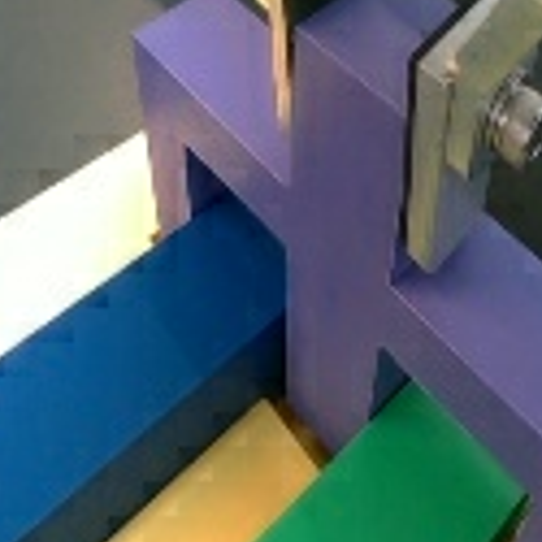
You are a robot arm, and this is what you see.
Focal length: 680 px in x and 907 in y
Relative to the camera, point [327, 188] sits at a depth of 14.5cm.
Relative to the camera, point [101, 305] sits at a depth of 19.0cm.
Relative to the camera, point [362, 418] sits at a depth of 17.7cm.
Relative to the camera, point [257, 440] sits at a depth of 20.0cm.
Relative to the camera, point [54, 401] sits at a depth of 17.5cm.
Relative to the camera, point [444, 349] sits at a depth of 13.5cm.
